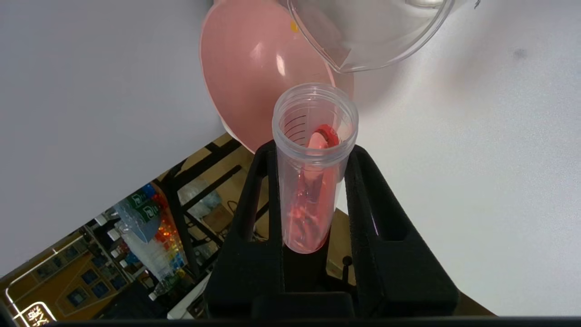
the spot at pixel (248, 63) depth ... 29.7 centimeters
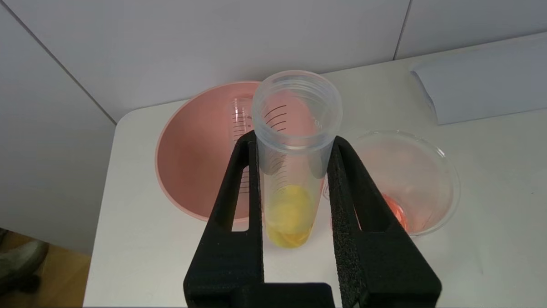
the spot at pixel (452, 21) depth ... 36.0 centimeters
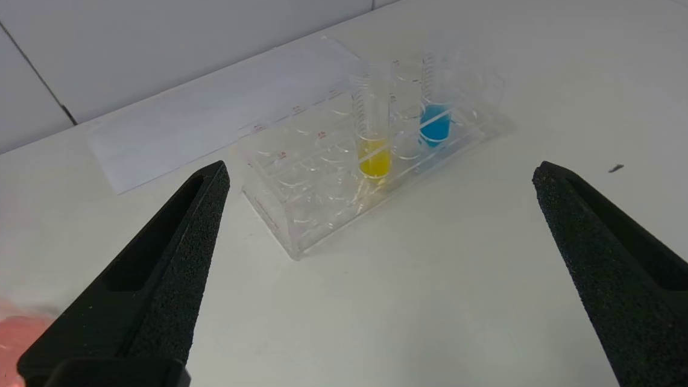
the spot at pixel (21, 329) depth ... 28.2 centimeters
